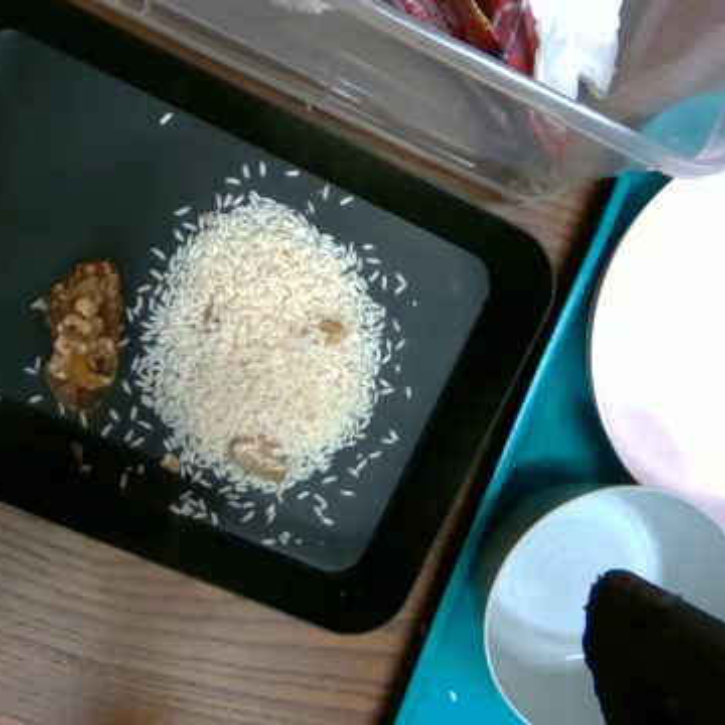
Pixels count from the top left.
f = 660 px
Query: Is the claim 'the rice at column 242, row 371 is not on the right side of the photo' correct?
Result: Yes
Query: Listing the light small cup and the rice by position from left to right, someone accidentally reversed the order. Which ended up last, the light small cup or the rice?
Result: The rice
